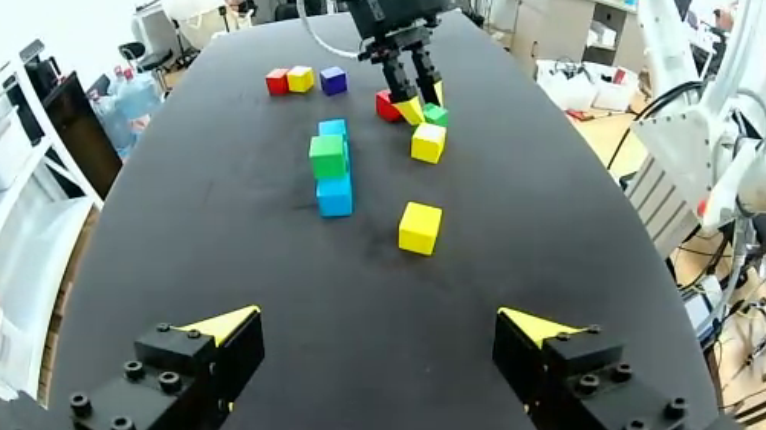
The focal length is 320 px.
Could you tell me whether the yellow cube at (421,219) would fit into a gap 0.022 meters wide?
no
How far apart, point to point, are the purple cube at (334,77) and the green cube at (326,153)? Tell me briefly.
They're about 0.212 meters apart.
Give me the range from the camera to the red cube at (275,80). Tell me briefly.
It's roughly 0.463 meters from the lens.
